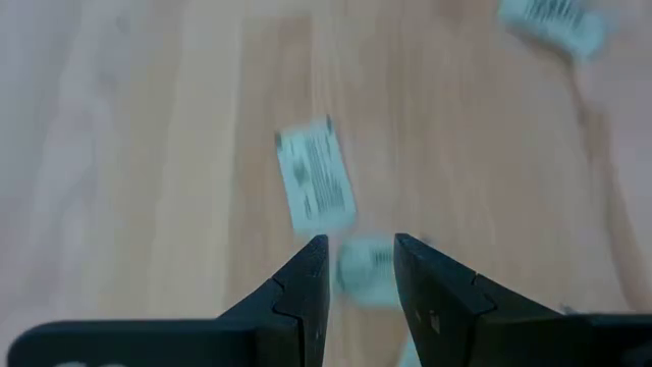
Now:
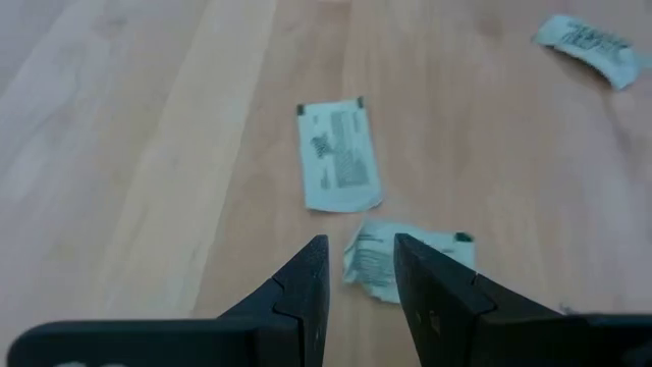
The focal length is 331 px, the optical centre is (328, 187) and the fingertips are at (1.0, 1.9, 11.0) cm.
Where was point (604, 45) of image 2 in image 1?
[567, 12]
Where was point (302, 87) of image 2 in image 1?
[275, 113]
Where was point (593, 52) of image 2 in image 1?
[554, 22]
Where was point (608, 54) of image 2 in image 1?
[570, 22]
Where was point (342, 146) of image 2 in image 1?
[318, 171]
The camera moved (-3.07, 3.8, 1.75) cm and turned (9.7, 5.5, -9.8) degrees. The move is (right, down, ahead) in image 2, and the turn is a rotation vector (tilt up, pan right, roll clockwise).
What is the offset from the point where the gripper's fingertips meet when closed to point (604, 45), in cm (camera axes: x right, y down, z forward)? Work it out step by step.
In image 1: (567, 12)
Lens distortion: small
With the camera's turn undone = (567, 12) rotated by (-9.7, -5.5, 9.8) degrees = (528, 121)
Parallax in x = 528 - 604 = -76 px
Pixels from centre = 528 - 328 = 200 px
Depth = (focal length * move right - pixels from centre * move ahead) / parallax = (331 * (-3.07) - 200 * 1.75) / (-76) = (-1016.17 - 350) / (-76) = -1366.17 / (-76) = 18.0 cm
Right of the camera: about 15.2 cm
Down from the camera: about -7.8 cm
From the fingertips = (right, down, depth) - fingertips = (15.2, -7.8, 18.0) - (1.0, 1.9, 11.0) = (14.2, -9.7, 7.0) cm
Between the fingers? no
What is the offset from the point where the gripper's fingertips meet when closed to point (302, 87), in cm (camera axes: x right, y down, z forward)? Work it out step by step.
In image 1: (275, 113)
Lens distortion: small
With the camera's turn undone = (275, 113) rotated by (-9.7, -5.5, 9.8) degrees = (252, 159)
Parallax in y = 159 - 87 = 72 px
Pixels from centre = 159 - 187 = -28 px
Depth = (focal length * move down - pixels from centre * move ahead) / parallax = (331 * 3.8 - (-28) * 1.75) / 72 = (1257.8 - (-49)) / 72 = 1306.8 / 72 = 18.1 cm
Right of the camera = (x - centre x) * depth / focal length = (302 - 328) * 18.1 / 331 = -1.4 cm
Down from the camera = (y - centre y) * depth / focal length = (87 - 187) * 18.1 / 331 = -5.5 cm
From the fingertips = (right, down, depth) - fingertips = (-1.4, -5.5, 18.1) - (1.0, 1.9, 11.0) = (-2.4, -7.4, 7.1) cm
Between the fingers? no
